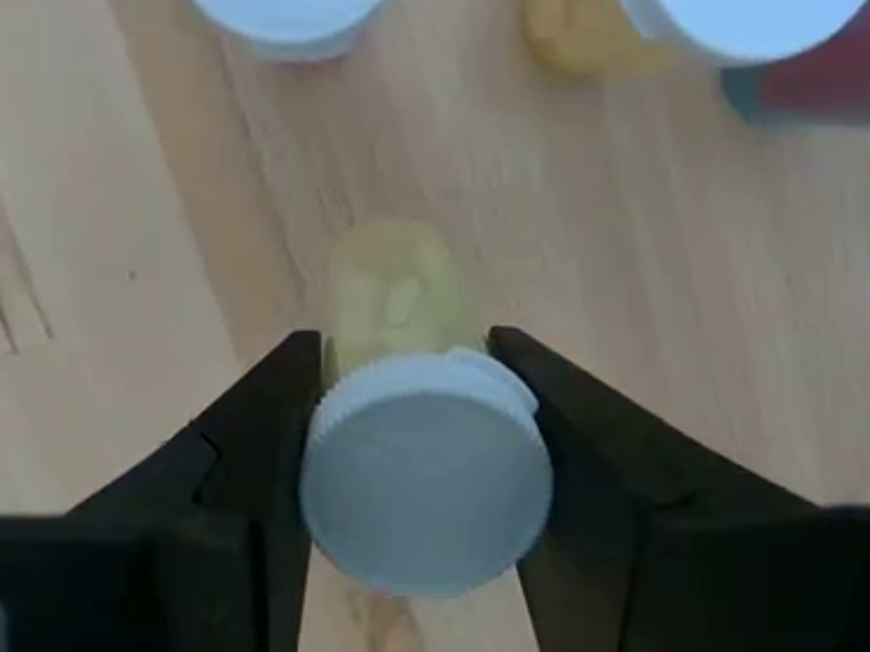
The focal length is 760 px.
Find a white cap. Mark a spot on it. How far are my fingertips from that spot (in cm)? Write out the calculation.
Where the fingertips would meet: pixel (401, 365), depth ≈ 10.9 cm
White cap: pixel (427, 460), depth ≈ 7.7 cm
Ahead = object depth − fingertip depth = 7.7 − 10.9 = -3.2 cm
Right of the fingertips ≈ 0.0 cm
Down from the fingertips ≈ 0.4 cm
Straight-line distance = √(ahead² + right² + down²) = √((-3.2)² + 0.0² + 0.4²) = 3.2 cm
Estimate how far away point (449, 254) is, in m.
0.15
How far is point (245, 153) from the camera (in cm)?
19.0
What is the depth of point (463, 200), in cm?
14.5
